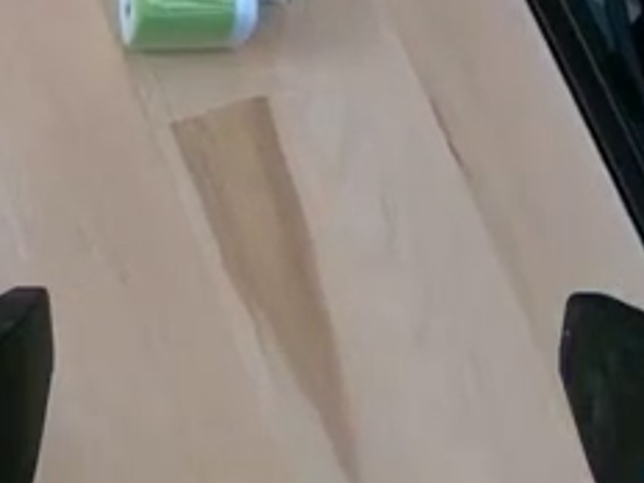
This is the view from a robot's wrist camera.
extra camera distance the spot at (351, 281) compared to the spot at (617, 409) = 0.17 metres.
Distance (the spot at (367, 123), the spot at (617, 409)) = 0.19 metres.
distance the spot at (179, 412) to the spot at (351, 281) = 0.06 metres.
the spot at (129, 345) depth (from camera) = 0.24 metres.
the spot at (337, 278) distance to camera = 0.27 metres.
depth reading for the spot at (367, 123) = 0.28 metres.
